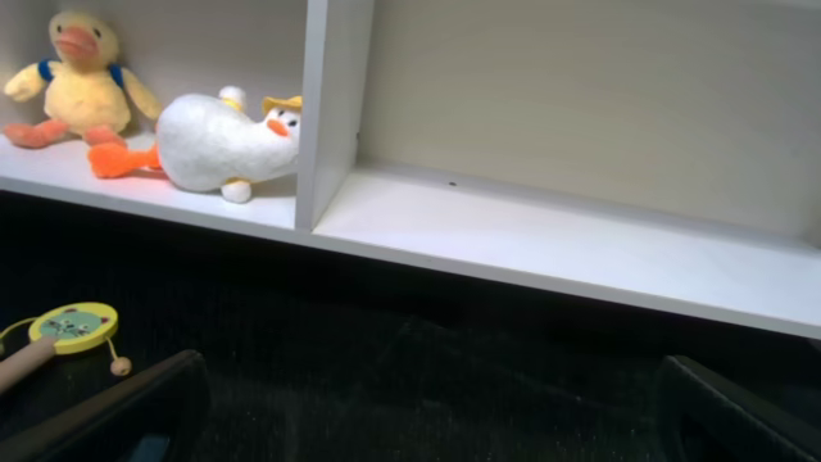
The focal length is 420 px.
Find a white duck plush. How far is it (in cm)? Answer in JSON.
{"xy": [218, 152], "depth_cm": 31.4}
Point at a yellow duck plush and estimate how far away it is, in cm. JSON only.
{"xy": [90, 84], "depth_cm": 37.9}
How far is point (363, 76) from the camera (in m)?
0.424
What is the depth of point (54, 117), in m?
0.378
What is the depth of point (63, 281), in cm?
35.2
